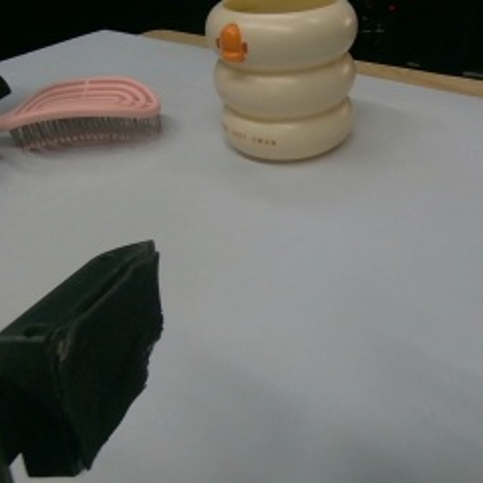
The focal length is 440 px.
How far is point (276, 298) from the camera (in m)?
0.217
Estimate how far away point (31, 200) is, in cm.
29.5
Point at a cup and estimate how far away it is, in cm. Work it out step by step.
Location: (282, 77)
Endpoints: (216, 81), (353, 81)
Size in pixels = 353 - 216 = 137 px
Actual size ≈ 9.3 cm
Distance from the camera = focal length * actual size / size in pixels = 440 * 9.3 / 137 = 29.9 cm
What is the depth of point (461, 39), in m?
1.656
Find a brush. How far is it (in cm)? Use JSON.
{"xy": [75, 113], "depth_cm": 32.9}
